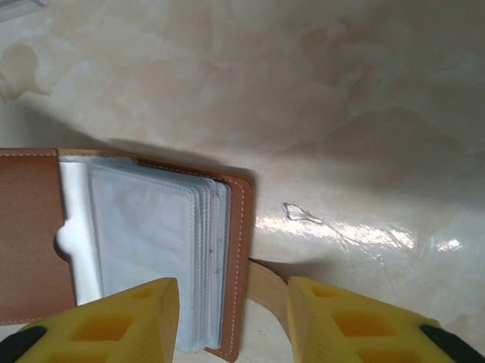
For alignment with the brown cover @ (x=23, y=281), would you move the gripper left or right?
Left, as far as I can tell.
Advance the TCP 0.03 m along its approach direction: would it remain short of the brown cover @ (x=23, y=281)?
yes
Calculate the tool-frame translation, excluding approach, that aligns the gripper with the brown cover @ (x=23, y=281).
Shift 0.113 m to the left and 0.056 m down.
